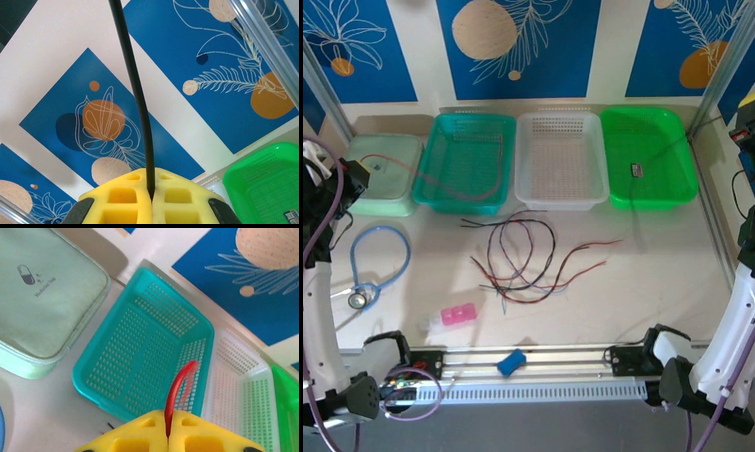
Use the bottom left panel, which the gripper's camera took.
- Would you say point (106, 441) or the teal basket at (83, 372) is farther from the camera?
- The teal basket at (83, 372)
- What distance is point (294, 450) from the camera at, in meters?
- Around 0.771 m
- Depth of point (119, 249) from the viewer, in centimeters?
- Around 59.3 cm
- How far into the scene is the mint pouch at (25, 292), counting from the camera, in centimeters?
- Around 39.5 cm
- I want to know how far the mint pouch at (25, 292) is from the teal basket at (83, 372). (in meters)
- Around 0.160 m
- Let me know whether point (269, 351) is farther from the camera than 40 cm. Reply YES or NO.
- YES
